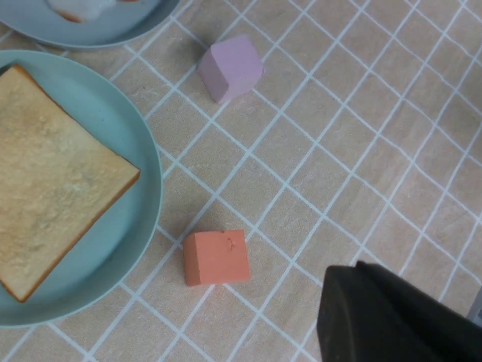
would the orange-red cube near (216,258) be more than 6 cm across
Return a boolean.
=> False
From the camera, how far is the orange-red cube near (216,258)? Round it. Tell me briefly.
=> Maybe 30 cm.
